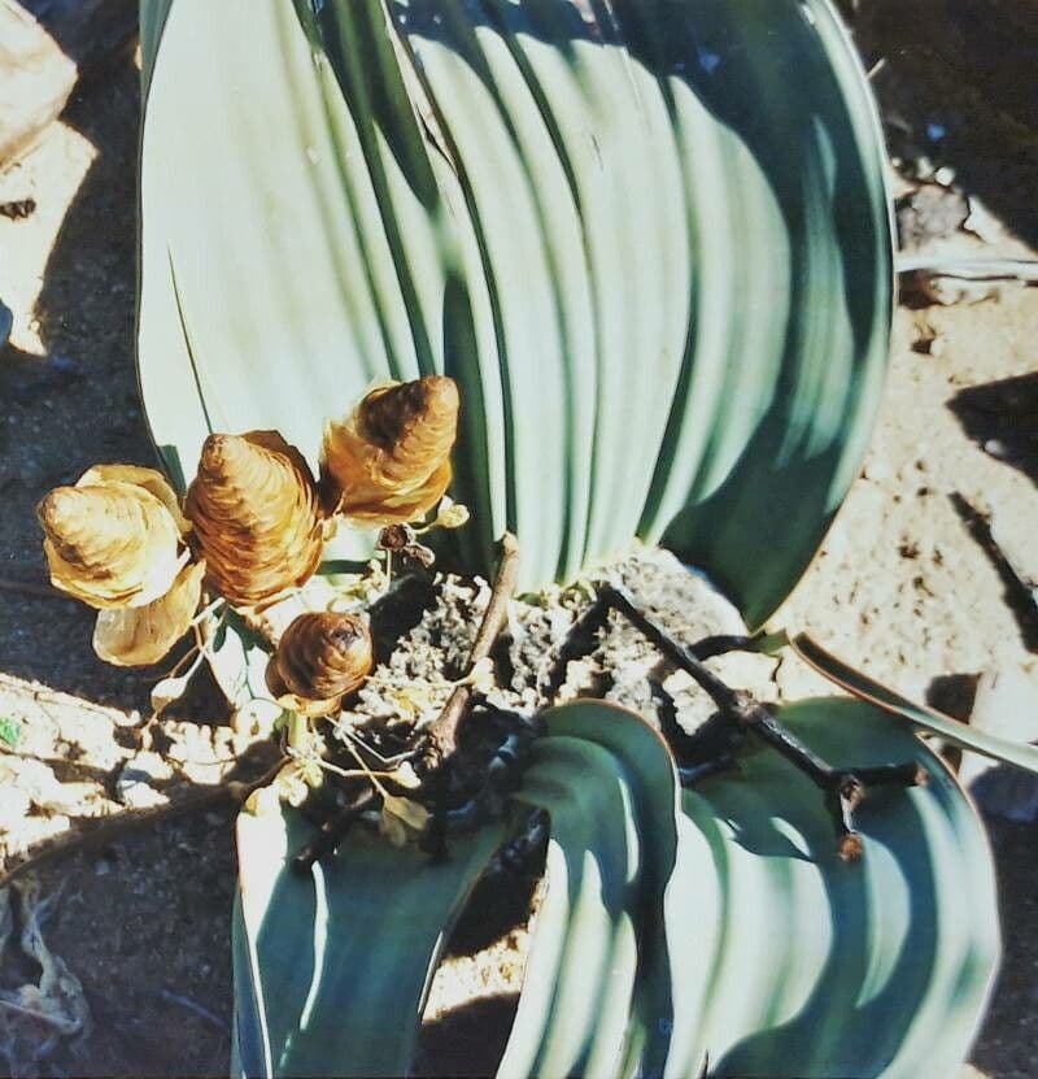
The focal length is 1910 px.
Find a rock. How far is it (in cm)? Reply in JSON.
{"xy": [930, 214], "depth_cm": 76.6}
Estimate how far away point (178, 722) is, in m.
0.663
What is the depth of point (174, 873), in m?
0.668
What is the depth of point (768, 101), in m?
0.572
